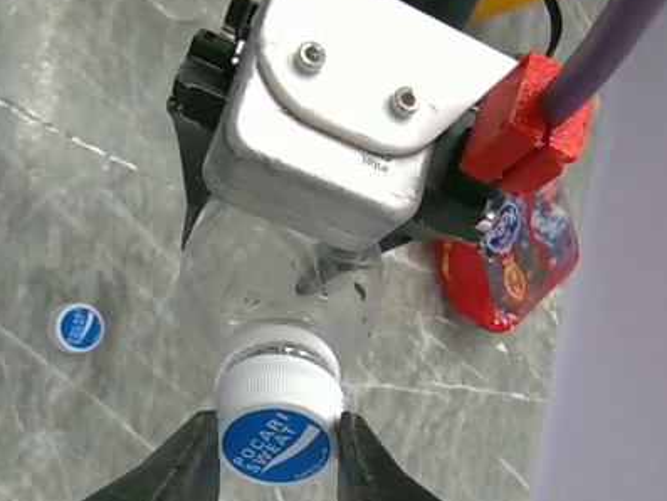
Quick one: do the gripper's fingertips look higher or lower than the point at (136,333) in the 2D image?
Lower
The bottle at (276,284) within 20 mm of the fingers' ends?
No
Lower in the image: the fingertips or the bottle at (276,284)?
The fingertips
